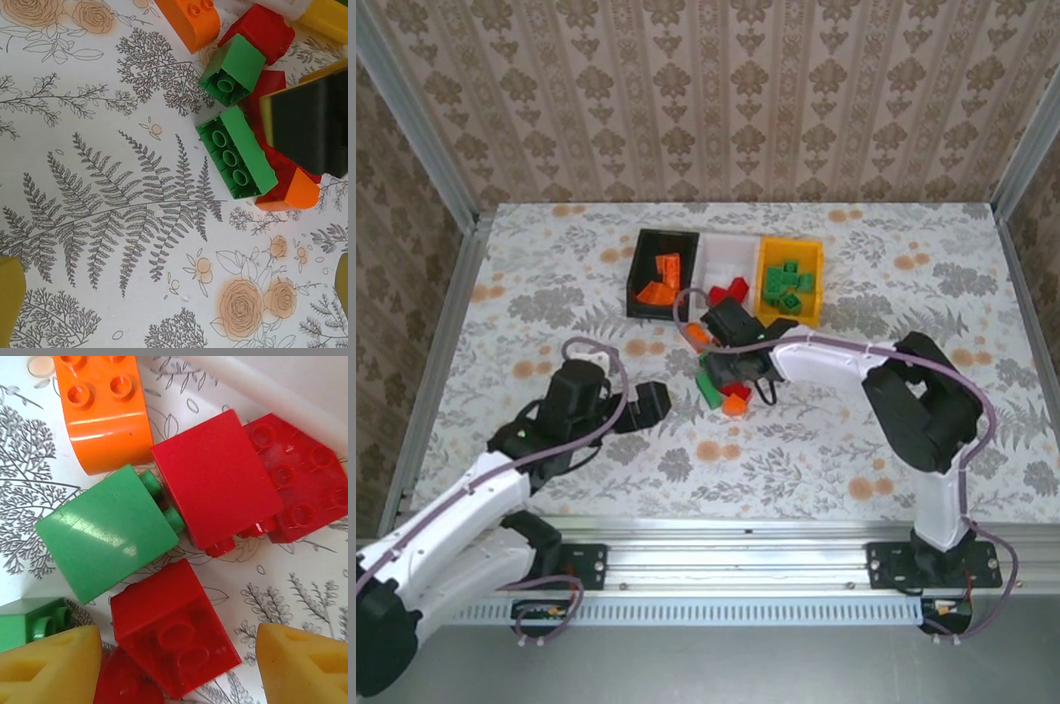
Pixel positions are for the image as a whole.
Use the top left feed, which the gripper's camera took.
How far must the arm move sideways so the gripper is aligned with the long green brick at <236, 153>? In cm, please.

right: 4.1

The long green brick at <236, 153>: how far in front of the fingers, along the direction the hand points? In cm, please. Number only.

12.9

